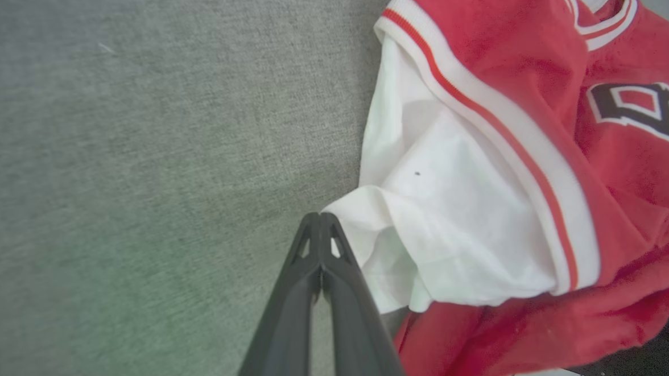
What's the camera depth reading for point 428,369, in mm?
133 millimetres

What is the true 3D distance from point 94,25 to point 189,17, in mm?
28 millimetres

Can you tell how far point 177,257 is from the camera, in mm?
97 millimetres

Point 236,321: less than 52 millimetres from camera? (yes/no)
No

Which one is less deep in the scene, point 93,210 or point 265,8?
Point 93,210

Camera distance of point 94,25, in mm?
82 millimetres

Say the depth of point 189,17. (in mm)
94 millimetres

